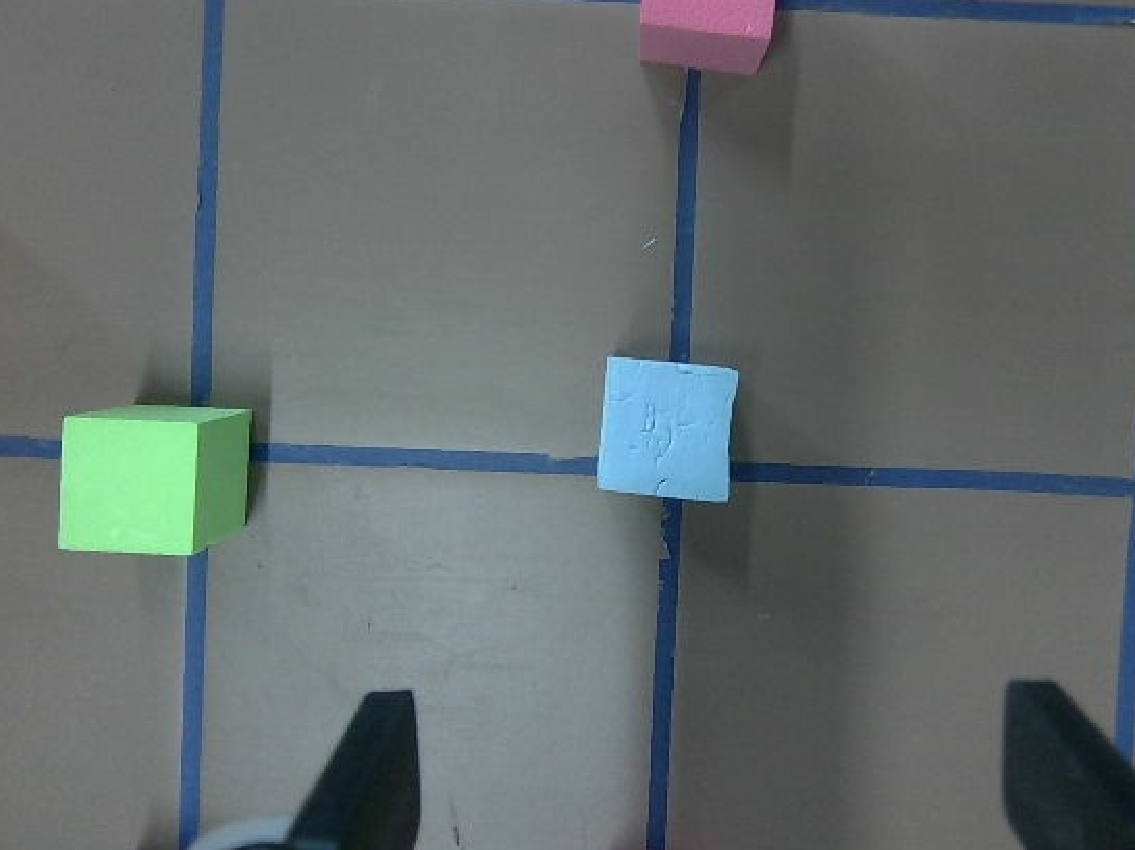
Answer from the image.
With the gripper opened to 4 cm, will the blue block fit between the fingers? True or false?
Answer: False.
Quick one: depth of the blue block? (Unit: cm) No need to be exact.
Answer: About 43 cm.
